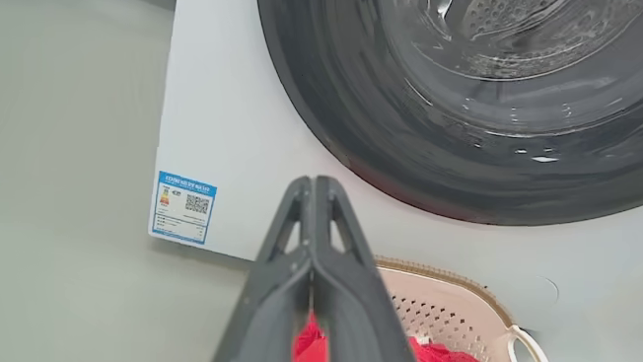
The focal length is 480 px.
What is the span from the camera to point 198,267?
2.173ft

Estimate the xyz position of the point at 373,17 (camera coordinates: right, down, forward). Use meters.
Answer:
(0.046, -0.144, 0.425)

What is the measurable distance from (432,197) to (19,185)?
568mm

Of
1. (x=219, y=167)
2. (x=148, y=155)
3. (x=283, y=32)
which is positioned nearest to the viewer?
(x=283, y=32)

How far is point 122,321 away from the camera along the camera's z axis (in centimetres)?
57.0

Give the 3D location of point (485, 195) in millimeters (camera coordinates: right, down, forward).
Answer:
(168, 15, 497)

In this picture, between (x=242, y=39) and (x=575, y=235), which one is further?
(x=575, y=235)

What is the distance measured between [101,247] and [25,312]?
0.412 ft

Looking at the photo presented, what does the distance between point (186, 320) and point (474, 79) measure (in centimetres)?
43.6

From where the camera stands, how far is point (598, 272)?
62.0 centimetres

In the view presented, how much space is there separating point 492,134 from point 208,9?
0.30 metres

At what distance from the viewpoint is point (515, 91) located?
482 mm

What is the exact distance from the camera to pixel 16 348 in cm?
50.4

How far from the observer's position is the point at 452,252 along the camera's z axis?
0.60 m

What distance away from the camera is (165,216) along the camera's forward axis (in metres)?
0.61

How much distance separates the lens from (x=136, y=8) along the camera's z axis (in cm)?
116.9

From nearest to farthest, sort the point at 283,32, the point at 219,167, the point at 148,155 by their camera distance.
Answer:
the point at 283,32
the point at 219,167
the point at 148,155

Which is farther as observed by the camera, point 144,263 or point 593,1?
point 144,263

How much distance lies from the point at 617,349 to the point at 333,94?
70.1 centimetres

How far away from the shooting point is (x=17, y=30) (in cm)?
94.2

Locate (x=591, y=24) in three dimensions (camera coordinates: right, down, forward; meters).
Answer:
(0.255, -0.148, 0.455)

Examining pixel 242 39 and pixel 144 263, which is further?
pixel 144 263

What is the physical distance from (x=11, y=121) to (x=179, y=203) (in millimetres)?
381
